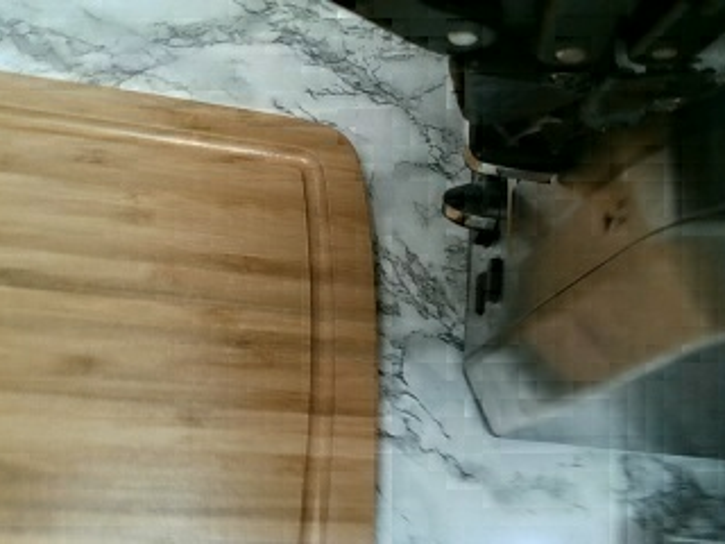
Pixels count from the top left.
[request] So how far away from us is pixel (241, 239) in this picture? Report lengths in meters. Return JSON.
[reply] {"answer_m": 0.278}
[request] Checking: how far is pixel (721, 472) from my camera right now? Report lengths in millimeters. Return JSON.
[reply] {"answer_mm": 292}
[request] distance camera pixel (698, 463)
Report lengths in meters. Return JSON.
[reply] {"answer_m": 0.293}
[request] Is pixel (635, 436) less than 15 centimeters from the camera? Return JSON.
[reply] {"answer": false}
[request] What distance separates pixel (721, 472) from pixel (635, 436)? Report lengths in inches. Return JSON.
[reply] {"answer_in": 3.0}
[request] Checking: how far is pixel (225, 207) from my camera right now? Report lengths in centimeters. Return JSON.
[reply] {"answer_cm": 28.2}
